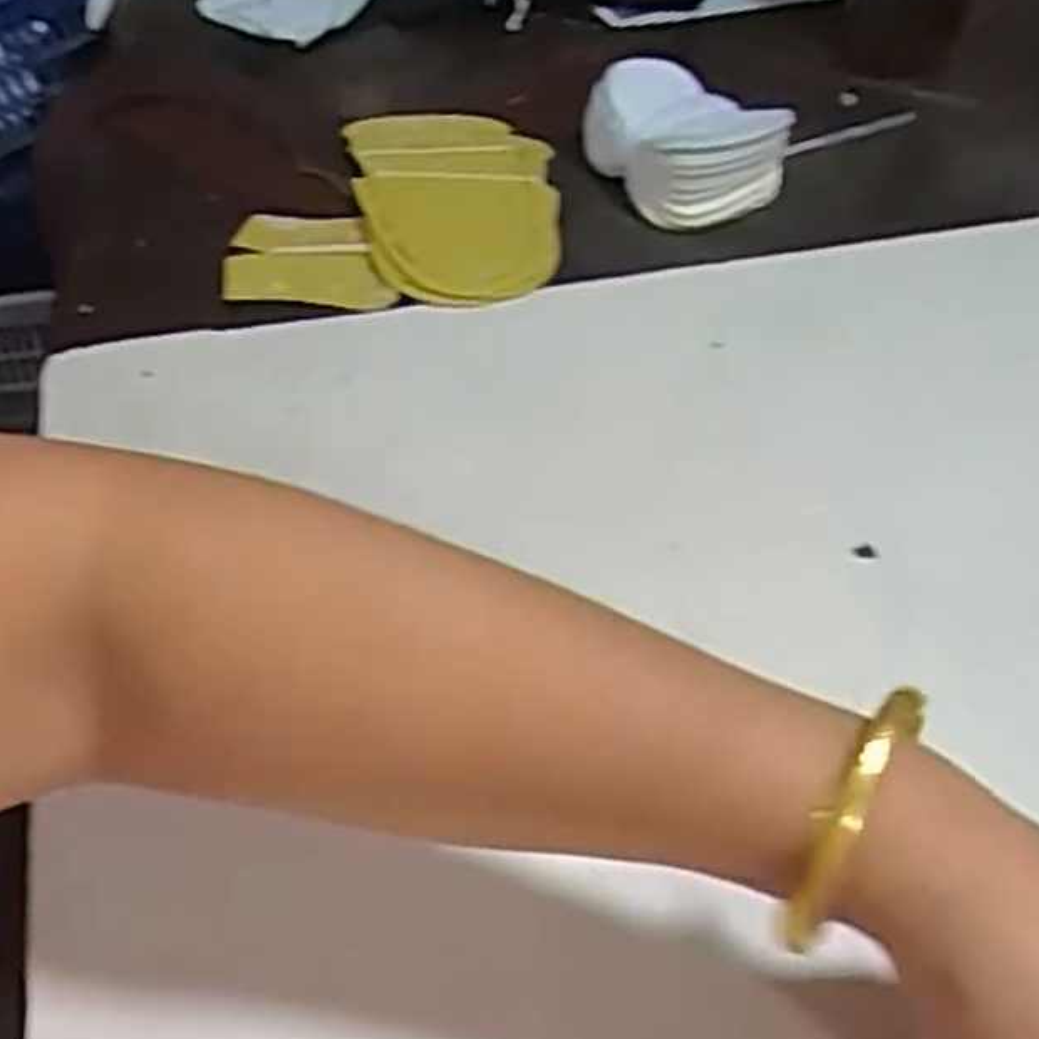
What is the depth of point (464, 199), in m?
0.60
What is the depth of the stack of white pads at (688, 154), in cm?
63.9
